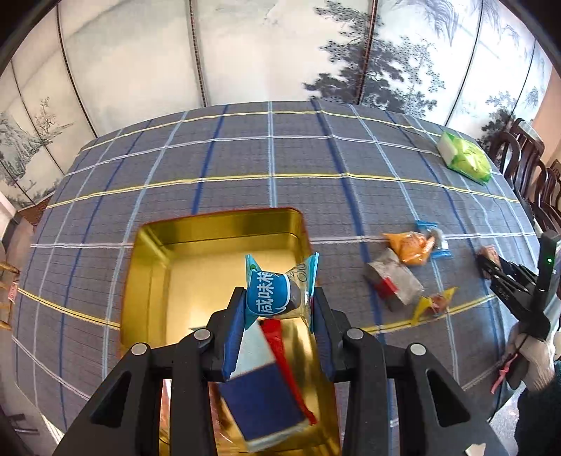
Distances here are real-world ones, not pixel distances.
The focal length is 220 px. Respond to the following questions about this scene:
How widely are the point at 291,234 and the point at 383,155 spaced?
24.8 centimetres

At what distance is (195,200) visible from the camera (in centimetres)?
27.6

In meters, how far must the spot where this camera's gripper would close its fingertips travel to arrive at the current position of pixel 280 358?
0.07

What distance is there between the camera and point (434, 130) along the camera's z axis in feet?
1.44

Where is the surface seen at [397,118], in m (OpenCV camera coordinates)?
(0.310, -0.315, 0.441)

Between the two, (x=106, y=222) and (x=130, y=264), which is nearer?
(x=130, y=264)

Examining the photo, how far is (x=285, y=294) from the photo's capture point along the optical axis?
0.11 m

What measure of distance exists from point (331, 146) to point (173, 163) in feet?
0.90

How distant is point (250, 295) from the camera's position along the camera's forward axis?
0.11 meters

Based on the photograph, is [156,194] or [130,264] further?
[156,194]

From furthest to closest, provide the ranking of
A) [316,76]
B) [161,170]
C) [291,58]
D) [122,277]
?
1. [316,76]
2. [291,58]
3. [161,170]
4. [122,277]

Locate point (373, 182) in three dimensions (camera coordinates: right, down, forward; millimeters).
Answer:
(145, -86, 301)

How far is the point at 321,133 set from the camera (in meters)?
0.37

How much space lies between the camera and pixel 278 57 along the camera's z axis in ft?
1.49

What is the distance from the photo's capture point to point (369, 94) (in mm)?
540

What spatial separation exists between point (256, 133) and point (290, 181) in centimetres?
14.8

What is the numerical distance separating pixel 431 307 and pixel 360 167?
0.24 meters

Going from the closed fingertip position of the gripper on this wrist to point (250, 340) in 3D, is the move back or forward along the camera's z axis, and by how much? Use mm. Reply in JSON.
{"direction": "forward", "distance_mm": 30}

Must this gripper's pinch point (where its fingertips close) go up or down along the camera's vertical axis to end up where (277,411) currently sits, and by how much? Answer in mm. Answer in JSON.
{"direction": "down", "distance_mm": 100}

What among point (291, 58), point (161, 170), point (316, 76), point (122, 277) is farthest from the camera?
point (316, 76)

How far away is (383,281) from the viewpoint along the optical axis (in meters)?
0.19

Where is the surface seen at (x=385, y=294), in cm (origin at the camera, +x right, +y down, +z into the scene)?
(11.0, 5.8, 19.9)

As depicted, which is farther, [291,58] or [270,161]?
[291,58]

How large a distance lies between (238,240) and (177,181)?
0.498ft

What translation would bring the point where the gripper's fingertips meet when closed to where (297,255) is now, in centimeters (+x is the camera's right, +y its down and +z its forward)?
(2.0, -1.6, 10.3)

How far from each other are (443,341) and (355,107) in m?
0.53

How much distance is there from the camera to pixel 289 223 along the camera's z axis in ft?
0.75
